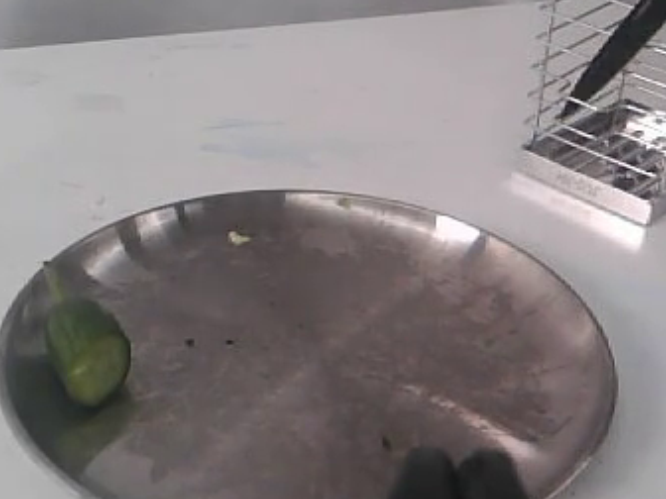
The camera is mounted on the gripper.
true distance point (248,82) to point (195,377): 14.9 in
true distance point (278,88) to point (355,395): 15.1 in
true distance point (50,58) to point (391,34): 12.1 in
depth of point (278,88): 30.0 in
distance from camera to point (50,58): 30.3 in
